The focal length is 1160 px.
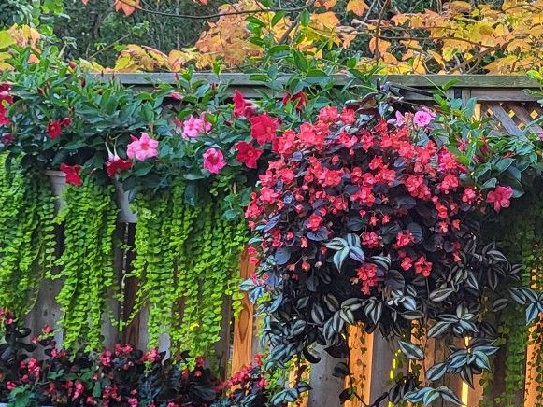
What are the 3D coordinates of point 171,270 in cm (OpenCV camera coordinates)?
(-27, 19, 343)

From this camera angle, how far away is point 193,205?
132 inches

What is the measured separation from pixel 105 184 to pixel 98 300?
1.16ft

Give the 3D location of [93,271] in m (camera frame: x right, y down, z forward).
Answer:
(-0.50, 0.20, 3.59)

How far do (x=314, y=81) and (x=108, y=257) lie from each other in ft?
2.77

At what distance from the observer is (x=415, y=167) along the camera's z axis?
285 centimetres

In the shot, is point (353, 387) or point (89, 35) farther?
point (89, 35)

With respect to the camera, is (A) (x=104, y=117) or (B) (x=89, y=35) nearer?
(A) (x=104, y=117)

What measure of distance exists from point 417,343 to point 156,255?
807mm

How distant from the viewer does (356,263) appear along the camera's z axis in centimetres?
287

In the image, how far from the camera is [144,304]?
12.0 ft

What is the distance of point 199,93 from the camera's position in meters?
3.39

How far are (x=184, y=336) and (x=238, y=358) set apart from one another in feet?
0.70

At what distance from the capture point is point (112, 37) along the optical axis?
1106 cm

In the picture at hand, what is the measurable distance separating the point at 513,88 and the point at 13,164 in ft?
4.88

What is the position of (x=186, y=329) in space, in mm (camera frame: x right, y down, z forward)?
(-229, 357, 3406)

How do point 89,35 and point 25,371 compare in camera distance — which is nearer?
point 25,371

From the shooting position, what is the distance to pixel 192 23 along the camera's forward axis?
1052 cm

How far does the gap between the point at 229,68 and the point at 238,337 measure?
2.94m

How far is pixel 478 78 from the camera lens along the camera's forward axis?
10.1ft

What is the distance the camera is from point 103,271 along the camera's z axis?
11.8 ft
